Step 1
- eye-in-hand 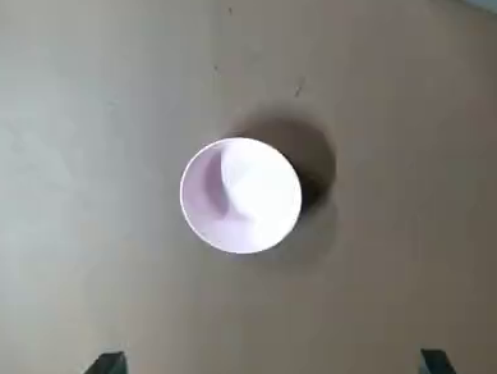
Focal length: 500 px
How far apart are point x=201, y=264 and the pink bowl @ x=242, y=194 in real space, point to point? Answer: 98mm
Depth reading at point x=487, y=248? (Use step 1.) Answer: 509mm
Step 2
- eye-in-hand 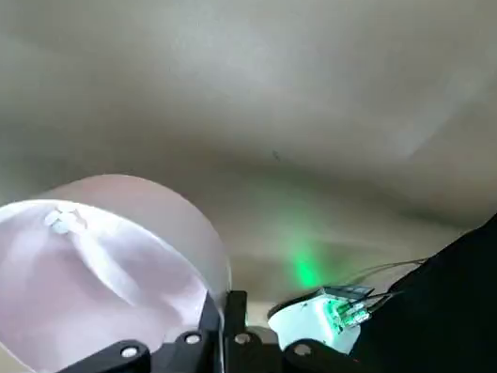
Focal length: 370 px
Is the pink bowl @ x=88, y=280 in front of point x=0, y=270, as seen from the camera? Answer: No
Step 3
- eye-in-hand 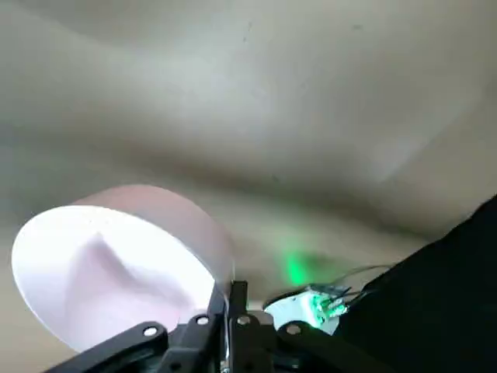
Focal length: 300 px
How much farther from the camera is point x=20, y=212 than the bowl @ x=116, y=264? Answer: 184mm
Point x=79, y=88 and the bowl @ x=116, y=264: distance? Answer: 178mm
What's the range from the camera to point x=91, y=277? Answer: 180mm
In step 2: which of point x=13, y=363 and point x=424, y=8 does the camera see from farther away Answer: Point x=13, y=363
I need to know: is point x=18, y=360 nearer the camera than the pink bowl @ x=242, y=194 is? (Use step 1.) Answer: No
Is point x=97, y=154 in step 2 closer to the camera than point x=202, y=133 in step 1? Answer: Yes
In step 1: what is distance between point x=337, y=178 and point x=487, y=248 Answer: 182mm
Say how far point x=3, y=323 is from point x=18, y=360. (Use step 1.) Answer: 53mm
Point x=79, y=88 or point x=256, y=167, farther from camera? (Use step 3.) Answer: Point x=256, y=167
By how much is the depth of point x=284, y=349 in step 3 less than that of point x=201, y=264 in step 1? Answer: 464mm
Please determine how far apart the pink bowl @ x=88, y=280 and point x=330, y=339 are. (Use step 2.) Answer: 688mm
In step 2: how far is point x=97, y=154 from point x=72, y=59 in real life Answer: 105mm
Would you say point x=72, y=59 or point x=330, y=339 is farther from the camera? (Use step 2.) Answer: Point x=330, y=339
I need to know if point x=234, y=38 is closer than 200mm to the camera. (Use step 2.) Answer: No
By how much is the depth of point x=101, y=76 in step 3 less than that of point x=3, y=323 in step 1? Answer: 354mm
